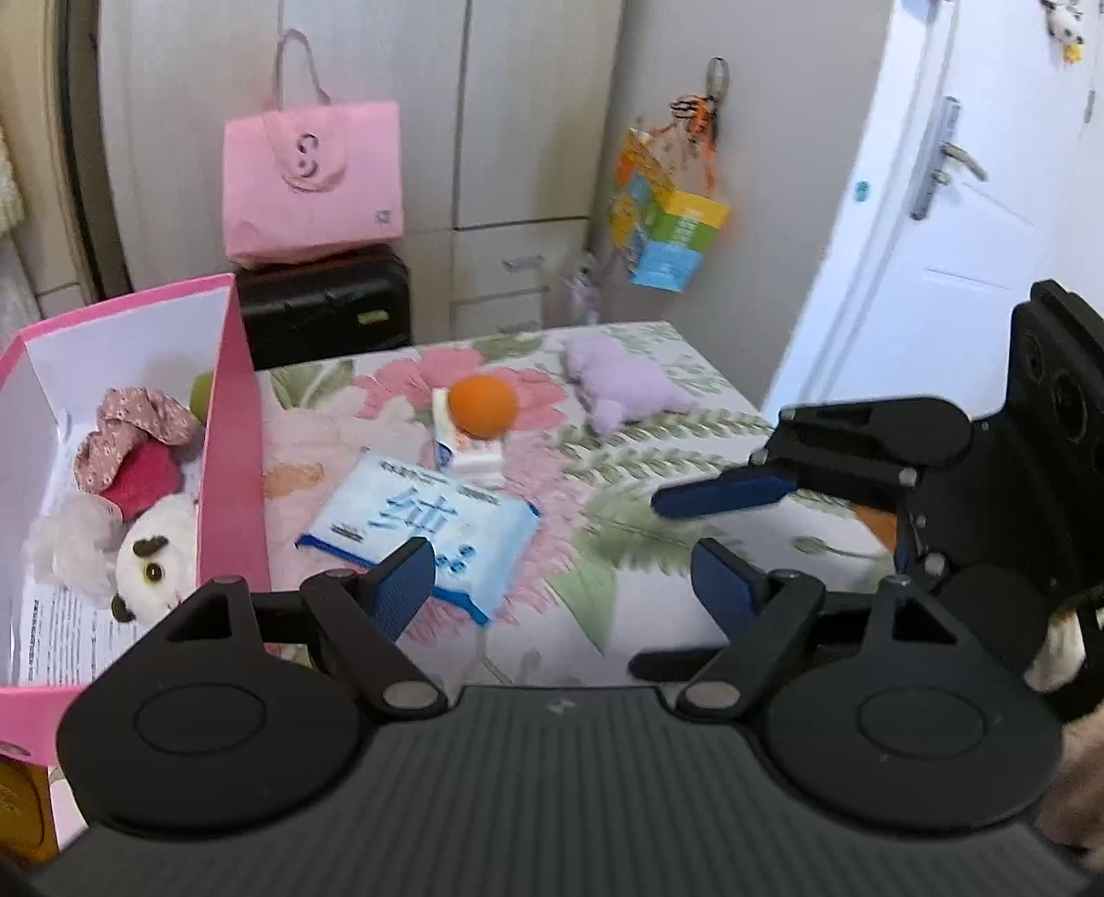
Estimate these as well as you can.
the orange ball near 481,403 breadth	4 cm
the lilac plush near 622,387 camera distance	38 cm
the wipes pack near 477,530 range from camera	28 cm
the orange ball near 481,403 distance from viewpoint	32 cm
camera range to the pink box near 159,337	29 cm
